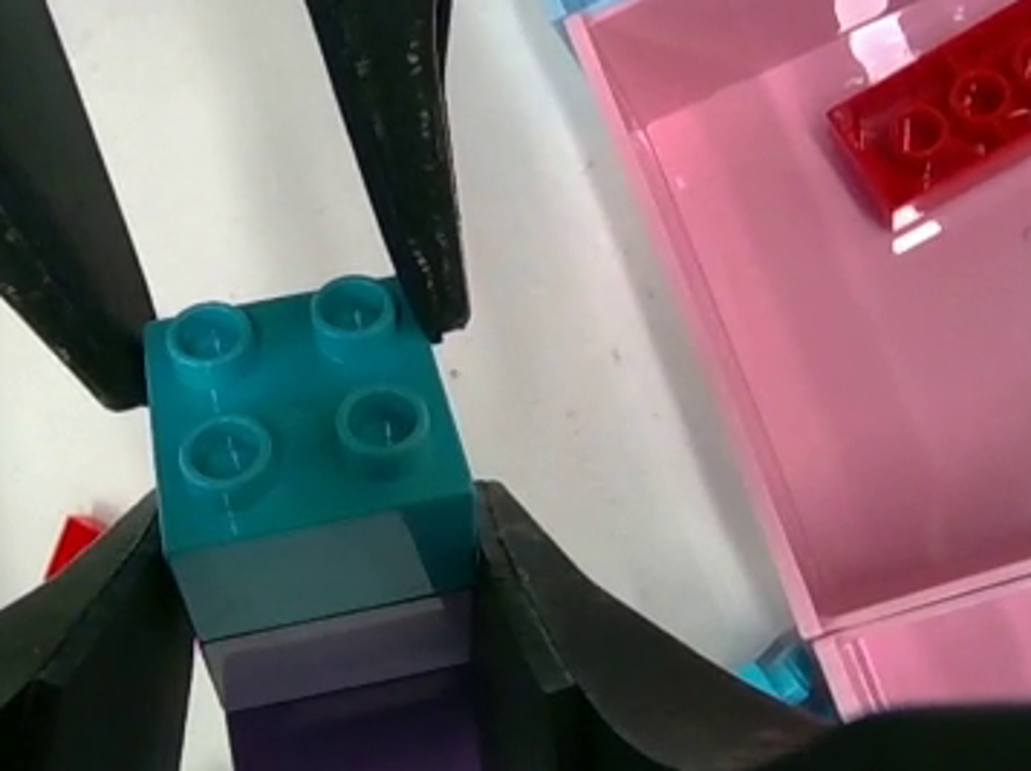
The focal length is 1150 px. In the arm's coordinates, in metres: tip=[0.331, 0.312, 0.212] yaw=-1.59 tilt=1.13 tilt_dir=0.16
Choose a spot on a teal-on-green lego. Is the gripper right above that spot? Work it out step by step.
Teal-on-green lego: pixel (301, 420)
Spot straight below the gripper: (335, 510)
Gap right in the image ≈ 0.010 m (measured parallel to the ground, though from here the point appears left of the landing spot)
Gap up in the image ≈ 0.006 m
Image right, in the arm's axes = (cos(yaw), sin(yaw)) = (cos(-1.59), sin(-1.59)) = (-0.019, -1.000)
Image up, in the arm's axes = (-sin(yaw), cos(yaw)) = (1.000, -0.019)
Move = gap right * image right + gap up * image up = 0.010 * (-0.019, -1.000) + 0.006 * (1.000, -0.019) = (0.006, -0.010) m
Target = tip + move = (0.331, 0.312) + (0.006, -0.010) = (0.337, 0.302) m
Distance to move = sqrt(0.006^2 + (-0.010)^2) = 0.012 m
Lined up (within 0.02 m)? 0.012 < 0.02, so yes
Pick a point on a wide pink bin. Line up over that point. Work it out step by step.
Wide pink bin: pixel (1015, 405)
Spot straight below the gripper: (335, 510)
Gap right in the image ≈ 0.108 m
Gap up in the image ≈ 0.036 m
Image right, in the arm's axes = (cos(yaw), sin(yaw)) = (cos(-1.59), sin(-1.59)) = (-0.019, -1.000)
Image up, in the arm's axes = (-sin(yaw), cos(yaw)) = (1.000, -0.019)
Move = gap right * image right + gap up * image up = 0.108 * (-0.019, -1.000) + 0.036 * (1.000, -0.019) = (0.034, -0.109) m
Target = tip + move = (0.331, 0.312) + (0.034, -0.109) = (0.365, 0.203) m
Distance to move = sqrt(0.034^2 + (-0.109)^2) = 0.114 m
Lined up already (within 0.02 m)? 0.114 >= 0.02, so no
